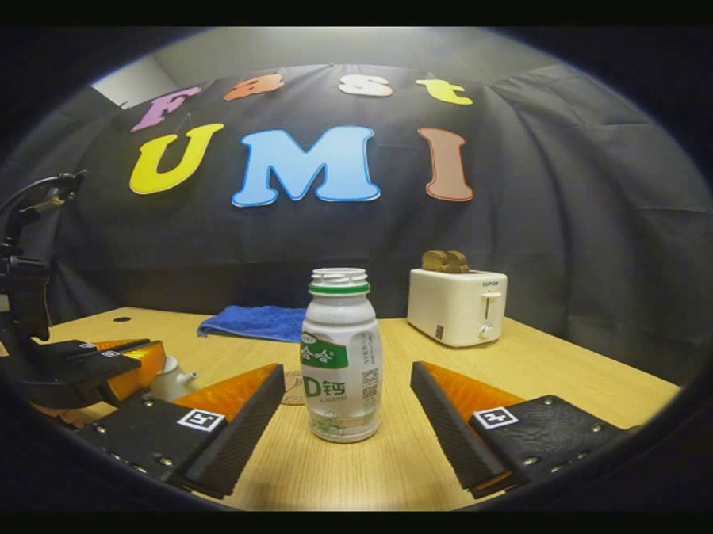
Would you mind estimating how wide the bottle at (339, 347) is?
approx. 2.2 inches

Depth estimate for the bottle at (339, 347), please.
approx. 6.3 inches

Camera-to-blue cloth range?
approx. 20.9 inches

